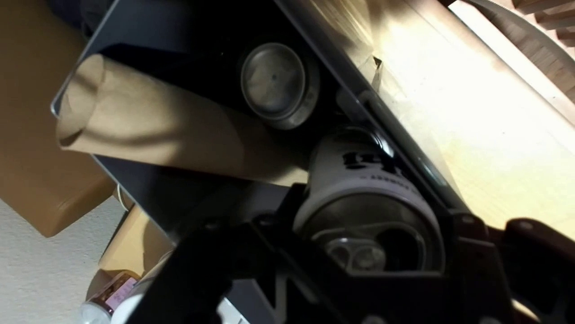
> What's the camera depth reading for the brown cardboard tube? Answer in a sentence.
I'd say 157 mm.
